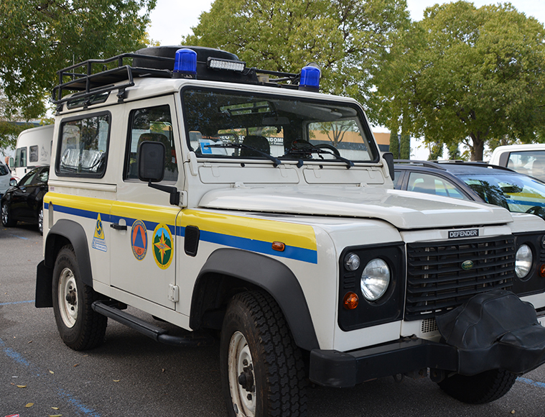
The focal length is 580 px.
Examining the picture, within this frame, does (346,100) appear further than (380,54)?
No

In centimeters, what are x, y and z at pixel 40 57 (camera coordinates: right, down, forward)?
(-654, -425, 1673)

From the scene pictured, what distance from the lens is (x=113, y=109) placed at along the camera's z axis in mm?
4765

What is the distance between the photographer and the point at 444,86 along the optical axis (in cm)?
2867

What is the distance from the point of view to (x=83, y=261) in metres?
4.99

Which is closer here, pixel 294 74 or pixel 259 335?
pixel 259 335

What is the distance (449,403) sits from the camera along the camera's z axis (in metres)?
4.01

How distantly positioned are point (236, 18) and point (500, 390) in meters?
21.9

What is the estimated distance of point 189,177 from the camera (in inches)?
151

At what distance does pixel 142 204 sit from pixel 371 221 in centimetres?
194

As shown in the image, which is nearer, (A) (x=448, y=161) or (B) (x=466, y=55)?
(A) (x=448, y=161)

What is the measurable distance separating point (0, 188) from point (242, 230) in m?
19.5

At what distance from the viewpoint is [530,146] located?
8611mm

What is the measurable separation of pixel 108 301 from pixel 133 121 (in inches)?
60.4

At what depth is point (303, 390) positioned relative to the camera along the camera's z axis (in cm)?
299

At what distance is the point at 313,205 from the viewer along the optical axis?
3320mm

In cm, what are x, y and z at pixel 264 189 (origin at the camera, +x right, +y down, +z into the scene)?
(-5, -13, 394)

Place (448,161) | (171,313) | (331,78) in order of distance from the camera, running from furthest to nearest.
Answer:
(331,78)
(448,161)
(171,313)

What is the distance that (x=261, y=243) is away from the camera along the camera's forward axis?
10.1 feet

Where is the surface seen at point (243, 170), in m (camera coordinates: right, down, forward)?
(-0.20, -0.27, 4.01)

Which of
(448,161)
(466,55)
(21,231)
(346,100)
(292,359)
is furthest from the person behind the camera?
(466,55)

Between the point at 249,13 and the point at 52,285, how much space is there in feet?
67.2

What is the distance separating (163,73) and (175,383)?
2.41 m
